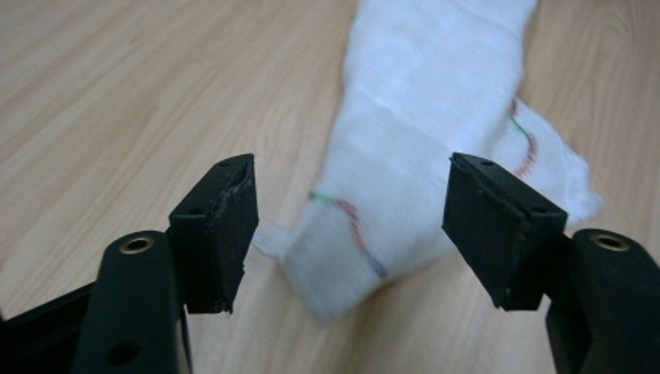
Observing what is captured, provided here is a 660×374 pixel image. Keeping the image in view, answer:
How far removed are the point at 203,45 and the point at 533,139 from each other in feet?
0.72

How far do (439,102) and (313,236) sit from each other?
0.09 metres

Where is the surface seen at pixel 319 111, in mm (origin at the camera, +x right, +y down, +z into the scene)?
(-6, -46, 203)

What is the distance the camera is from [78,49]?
25.2 cm

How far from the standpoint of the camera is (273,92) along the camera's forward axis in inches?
8.40

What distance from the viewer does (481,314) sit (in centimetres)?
14.2

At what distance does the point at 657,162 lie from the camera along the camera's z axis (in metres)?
0.17

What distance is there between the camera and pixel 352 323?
5.67 inches

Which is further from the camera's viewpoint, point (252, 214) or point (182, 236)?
point (252, 214)

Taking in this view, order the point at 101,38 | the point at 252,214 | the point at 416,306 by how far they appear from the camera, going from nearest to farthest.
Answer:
1. the point at 252,214
2. the point at 416,306
3. the point at 101,38

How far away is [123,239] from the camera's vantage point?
0.239 ft

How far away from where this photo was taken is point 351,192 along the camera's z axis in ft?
0.51

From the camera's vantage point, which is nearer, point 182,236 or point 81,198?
point 182,236

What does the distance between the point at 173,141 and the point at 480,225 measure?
0.18 metres

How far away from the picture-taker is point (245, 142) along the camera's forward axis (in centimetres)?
19.6

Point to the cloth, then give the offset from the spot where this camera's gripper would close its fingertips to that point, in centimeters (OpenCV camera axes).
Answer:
[436, 131], offset (4.6, -2.2, 5.4)

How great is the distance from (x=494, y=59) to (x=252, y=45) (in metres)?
0.16

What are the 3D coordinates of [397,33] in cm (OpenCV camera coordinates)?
(3.9, -8.8, 19.3)
